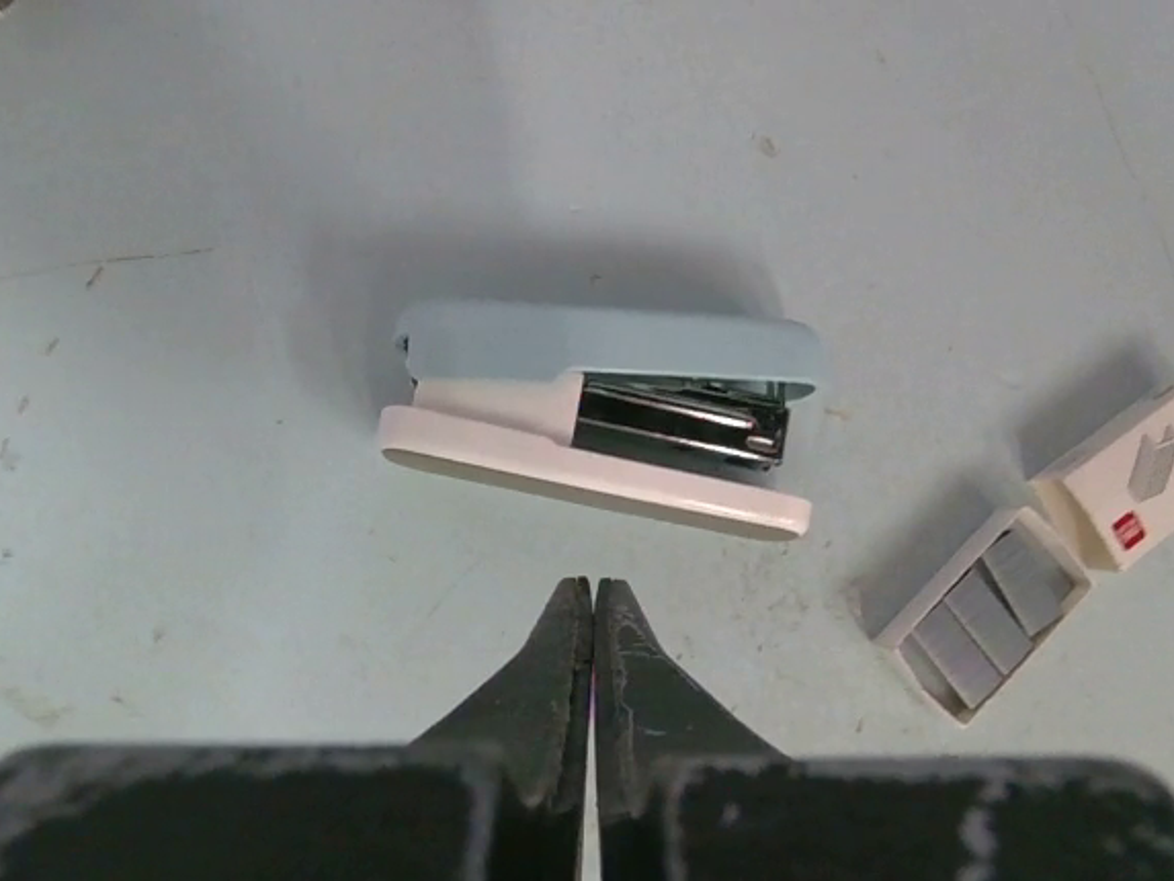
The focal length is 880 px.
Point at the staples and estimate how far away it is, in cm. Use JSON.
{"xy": [1029, 580], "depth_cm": 23.3}
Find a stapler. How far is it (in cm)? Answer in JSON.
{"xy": [601, 421], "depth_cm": 21.1}
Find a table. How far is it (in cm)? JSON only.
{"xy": [142, 246], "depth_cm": 21.6}
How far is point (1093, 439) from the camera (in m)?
0.251
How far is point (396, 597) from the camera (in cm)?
21.8
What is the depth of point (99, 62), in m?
0.218
